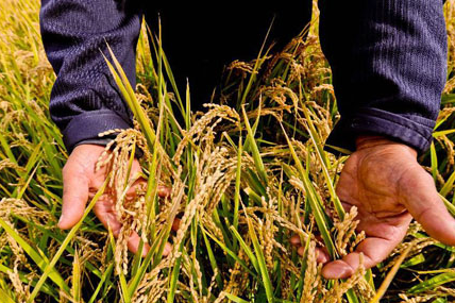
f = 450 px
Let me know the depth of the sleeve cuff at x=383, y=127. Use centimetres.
~54.9 cm
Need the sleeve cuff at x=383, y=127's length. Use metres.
~0.120 m
